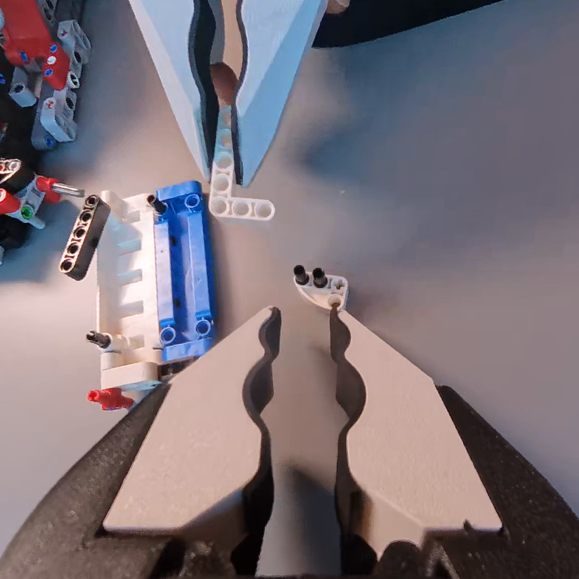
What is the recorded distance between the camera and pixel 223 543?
0.063 m

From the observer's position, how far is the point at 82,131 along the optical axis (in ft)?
0.772

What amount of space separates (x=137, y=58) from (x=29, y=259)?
5.24 inches

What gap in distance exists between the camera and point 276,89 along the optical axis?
0.449ft

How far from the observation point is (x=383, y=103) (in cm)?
20.6

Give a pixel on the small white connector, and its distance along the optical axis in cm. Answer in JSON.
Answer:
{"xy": [321, 287], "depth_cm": 16.1}

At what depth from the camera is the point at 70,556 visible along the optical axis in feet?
0.180

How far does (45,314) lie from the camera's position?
191mm

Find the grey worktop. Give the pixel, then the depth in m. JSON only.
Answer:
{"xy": [491, 189], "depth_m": 0.176}

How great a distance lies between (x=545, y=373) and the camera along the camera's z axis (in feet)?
0.458

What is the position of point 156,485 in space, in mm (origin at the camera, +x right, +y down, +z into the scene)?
(-25, 37, 66)

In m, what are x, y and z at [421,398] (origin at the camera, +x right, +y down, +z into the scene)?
(0.032, 0.027, 0.087)

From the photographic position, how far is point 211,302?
17.1 cm
